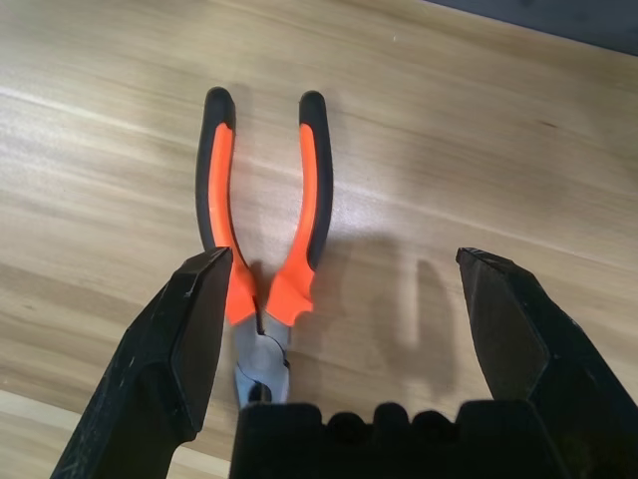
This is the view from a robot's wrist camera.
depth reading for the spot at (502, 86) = 7.2 inches
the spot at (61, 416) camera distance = 7.1 inches
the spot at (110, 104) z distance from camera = 7.6 inches
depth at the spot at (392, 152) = 7.2 inches
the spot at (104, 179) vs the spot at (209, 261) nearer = the spot at (209, 261)
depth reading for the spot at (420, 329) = 7.0 inches
